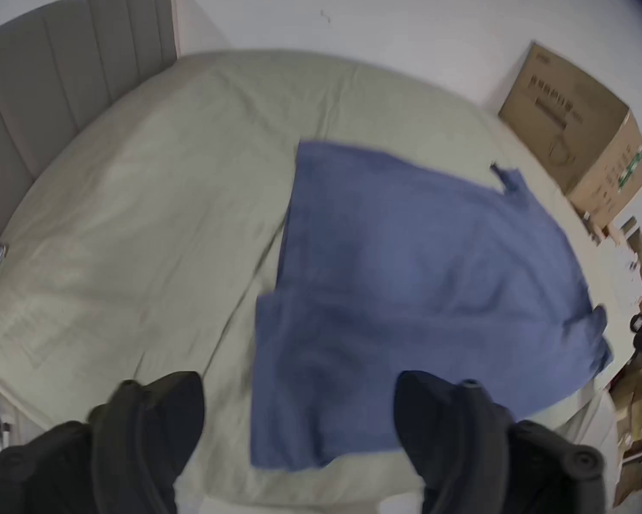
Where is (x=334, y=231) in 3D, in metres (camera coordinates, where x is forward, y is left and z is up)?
(0.255, -0.015, 0.027)

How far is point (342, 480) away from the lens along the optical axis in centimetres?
13.2

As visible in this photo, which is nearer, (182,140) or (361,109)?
(182,140)

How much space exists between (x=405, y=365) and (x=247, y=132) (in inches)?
14.60

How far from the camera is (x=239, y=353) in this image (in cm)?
17.3

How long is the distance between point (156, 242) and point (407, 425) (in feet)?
0.834

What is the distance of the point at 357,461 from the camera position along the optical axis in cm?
14.2

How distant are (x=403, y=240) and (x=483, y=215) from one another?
0.606 ft

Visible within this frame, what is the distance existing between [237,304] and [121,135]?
1.326 ft

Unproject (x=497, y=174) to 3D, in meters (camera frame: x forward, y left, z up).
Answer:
(0.445, -0.400, 0.188)

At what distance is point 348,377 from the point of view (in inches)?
7.03

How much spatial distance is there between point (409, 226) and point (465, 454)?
265 millimetres

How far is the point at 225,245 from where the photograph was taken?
223mm

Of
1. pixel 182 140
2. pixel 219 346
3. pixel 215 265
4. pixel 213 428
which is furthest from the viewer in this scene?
pixel 182 140

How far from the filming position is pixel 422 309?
22.8cm

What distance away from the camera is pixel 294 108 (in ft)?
1.328

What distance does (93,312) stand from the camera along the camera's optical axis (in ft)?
0.513

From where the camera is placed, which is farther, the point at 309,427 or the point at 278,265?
the point at 278,265

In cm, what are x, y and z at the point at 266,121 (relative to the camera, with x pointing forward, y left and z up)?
(36.1, 8.7, 22.6)

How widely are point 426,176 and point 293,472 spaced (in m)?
0.405

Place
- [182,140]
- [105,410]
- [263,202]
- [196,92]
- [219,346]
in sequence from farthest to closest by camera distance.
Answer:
[196,92], [182,140], [263,202], [219,346], [105,410]

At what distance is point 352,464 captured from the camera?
0.140 meters

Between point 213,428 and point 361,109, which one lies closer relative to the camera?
point 213,428
